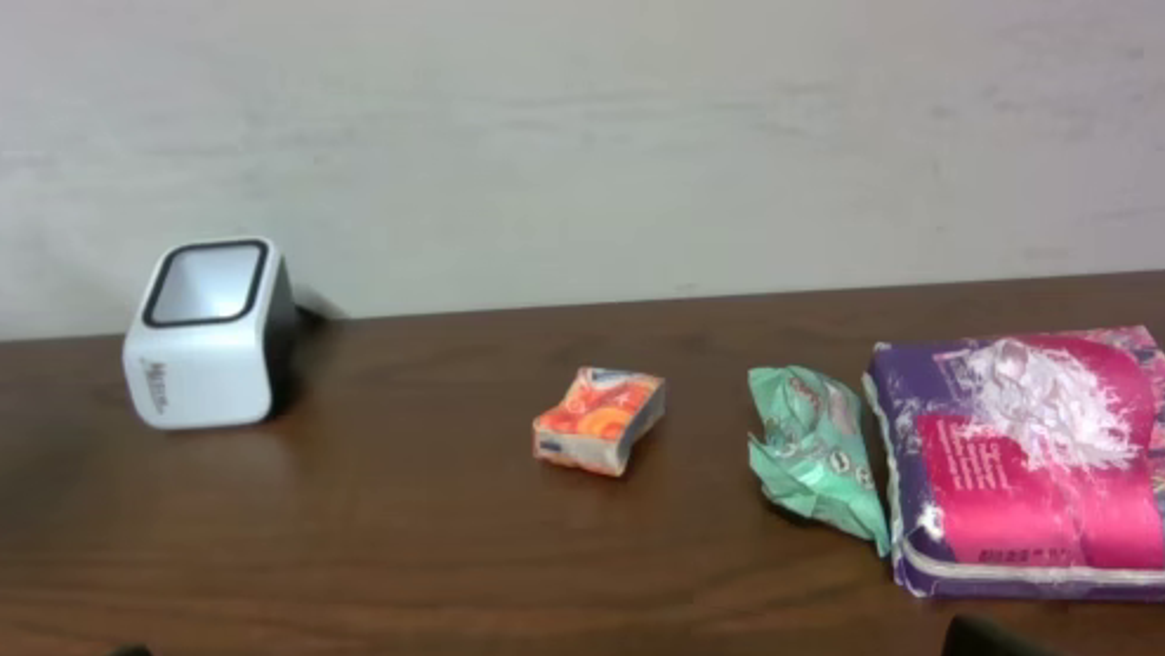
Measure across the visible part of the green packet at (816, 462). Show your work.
Real span ≈ 5.1 cm
Endpoints: (758, 475), (864, 452)
Apparent span = √((864 - 758)² + (475 - 452)²) = 108 px
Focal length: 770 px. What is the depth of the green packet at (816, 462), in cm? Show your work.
Depth = focal length × real span / apparent span = 770 × 5.1 / 108 = 36.4 cm
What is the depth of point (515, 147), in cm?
56.0
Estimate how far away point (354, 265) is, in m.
0.608
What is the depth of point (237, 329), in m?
0.470
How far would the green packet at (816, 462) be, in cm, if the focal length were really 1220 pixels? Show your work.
Depth = focal length × real span / apparent span = 1220 × 5.1 / 108 = 57.6 cm
